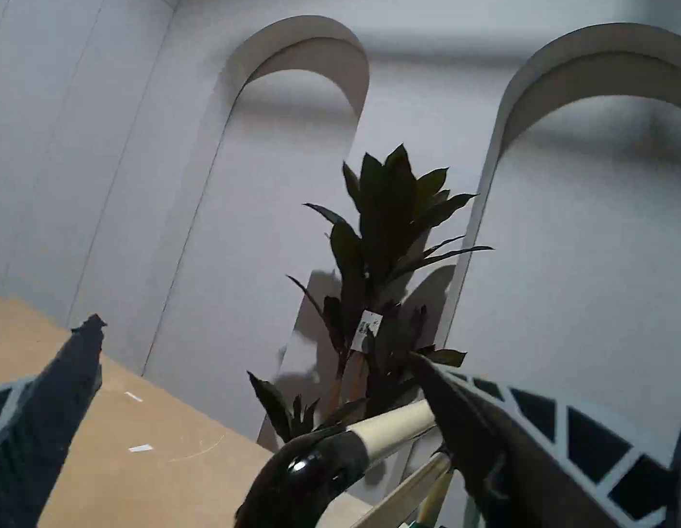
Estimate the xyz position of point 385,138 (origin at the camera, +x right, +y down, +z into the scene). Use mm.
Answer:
(177, -463, 1745)

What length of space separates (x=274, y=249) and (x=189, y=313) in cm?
54.5

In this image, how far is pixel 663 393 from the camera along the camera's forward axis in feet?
4.70

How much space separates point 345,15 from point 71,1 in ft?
3.96

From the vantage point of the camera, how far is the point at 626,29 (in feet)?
5.00

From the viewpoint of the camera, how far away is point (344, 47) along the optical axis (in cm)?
211.1

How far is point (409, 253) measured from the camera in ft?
5.15

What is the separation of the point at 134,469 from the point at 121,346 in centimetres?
167.0

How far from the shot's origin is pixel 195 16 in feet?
7.43

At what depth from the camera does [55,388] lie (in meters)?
0.08

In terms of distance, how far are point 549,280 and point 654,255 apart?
0.34 metres

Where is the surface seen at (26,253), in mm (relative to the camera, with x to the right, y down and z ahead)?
(-1410, -35, 1904)

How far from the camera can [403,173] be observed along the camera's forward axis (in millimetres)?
1345

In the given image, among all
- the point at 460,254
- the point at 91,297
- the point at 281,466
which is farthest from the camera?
the point at 91,297

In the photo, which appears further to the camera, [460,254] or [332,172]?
[332,172]

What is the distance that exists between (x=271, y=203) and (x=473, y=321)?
3.273ft

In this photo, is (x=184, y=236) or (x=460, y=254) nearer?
(x=460, y=254)

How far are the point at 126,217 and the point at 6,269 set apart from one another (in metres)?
0.60

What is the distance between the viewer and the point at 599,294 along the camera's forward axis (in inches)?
61.74

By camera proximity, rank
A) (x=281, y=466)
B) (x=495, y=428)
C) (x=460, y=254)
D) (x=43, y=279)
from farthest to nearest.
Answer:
1. (x=43, y=279)
2. (x=460, y=254)
3. (x=281, y=466)
4. (x=495, y=428)

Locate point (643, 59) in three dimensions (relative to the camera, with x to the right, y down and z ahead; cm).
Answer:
(112.1, -72.9, 163.9)

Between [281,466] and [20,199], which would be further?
[20,199]

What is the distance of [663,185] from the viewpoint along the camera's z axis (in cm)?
155.0
